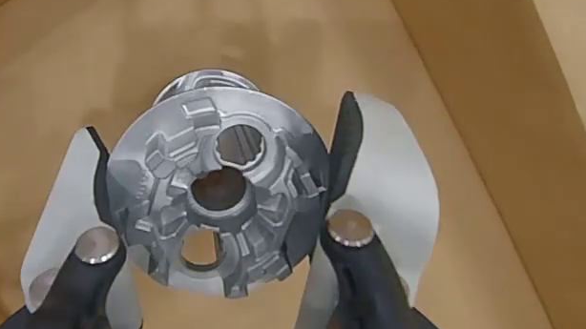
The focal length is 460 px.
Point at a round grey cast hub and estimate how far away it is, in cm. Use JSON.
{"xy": [219, 207], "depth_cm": 11.2}
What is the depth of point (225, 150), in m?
0.113
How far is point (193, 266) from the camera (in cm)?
11.6
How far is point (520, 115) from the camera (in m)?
0.138
